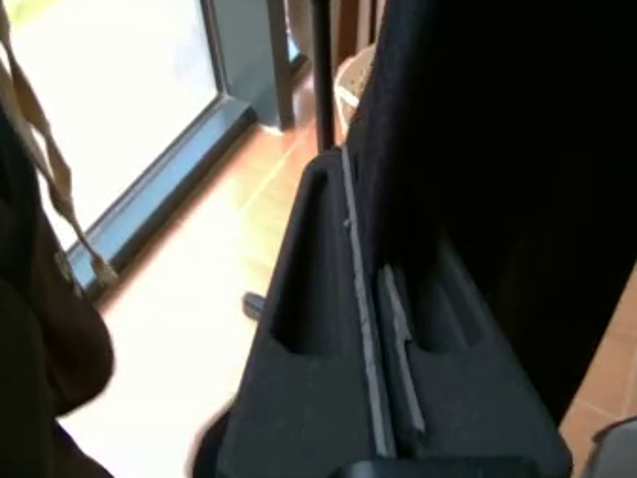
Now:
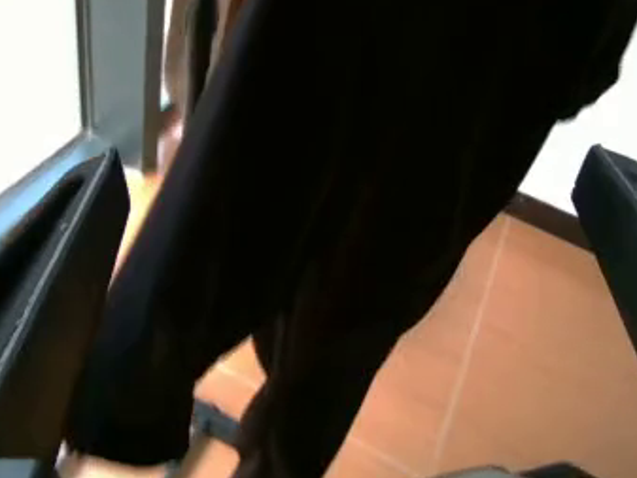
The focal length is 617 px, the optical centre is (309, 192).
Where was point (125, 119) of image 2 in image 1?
[257, 78]
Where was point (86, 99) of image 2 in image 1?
[217, 66]
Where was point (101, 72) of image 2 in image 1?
[228, 36]
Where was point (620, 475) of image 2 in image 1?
out of view
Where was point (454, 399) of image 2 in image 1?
out of view
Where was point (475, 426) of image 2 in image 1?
out of view
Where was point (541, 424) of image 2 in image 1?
out of view
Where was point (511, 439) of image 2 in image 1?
out of view
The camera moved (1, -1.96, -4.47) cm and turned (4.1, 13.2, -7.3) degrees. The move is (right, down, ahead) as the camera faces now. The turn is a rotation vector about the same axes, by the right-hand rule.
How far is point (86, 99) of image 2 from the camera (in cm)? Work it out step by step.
Same point in image 1: (217, 66)
Lens distortion: small
Corrected for the turn = (217, 66) rotated by (-4.1, -13.2, 7.3) degrees = (82, 85)
Shift in y = 85 − 99 = -14 px
Pixels from centre = 85 − 192 = -107 px
Depth = (focal length × move down − pixels from centre × move ahead) / shift = (617 × (-1.96) − (-107) × (-4.47)) / (-14) = (-1209.32 − 478.29) / (-14) = -1687.61 / (-14) = 120.5 cm
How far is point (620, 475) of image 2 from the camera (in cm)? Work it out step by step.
Same point in image 1: out of view, so can't triangulate
Depth ≈ 117.3 cm
